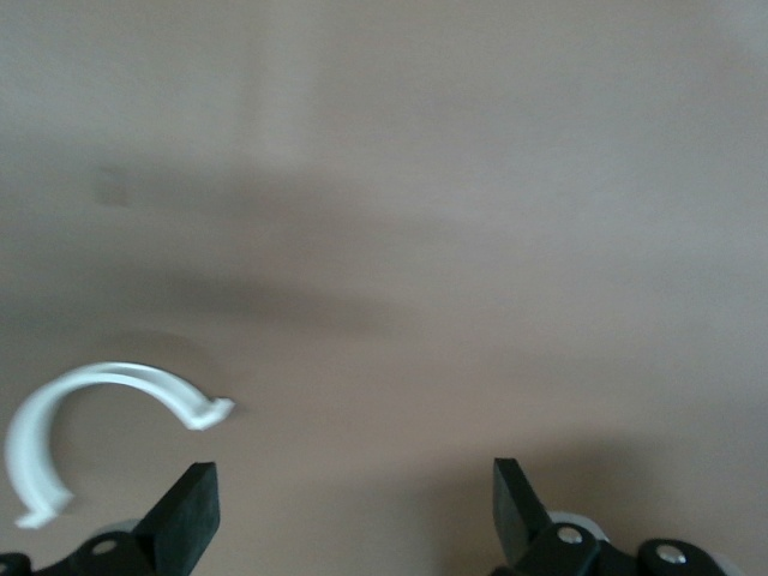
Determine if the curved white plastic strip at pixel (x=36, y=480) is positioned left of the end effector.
Yes
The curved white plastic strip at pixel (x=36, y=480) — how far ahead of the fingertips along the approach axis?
21.7 cm
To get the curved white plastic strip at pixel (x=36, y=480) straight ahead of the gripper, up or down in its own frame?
Down
